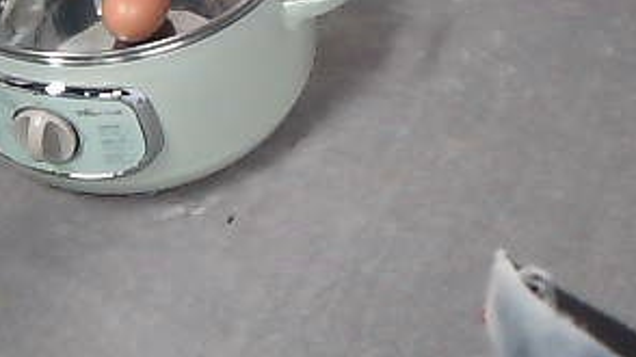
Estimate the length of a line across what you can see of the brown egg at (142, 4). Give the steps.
Physical size ≈ 4.4 cm
Edges: (102, 4), (169, 4)
Size in the image = 169 - 102 = 67 px
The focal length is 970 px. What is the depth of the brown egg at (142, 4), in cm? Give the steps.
Depth = focal length · physical size / size in the image = 970 · 4.4 / 67 = 63.7 cm
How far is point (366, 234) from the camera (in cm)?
58.3
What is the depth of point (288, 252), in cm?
58.0
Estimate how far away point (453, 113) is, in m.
0.638
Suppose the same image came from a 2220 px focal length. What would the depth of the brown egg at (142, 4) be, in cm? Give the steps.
Depth = focal length · physical size / size in the image = 2220 · 4.4 / 67 = 145.8 cm
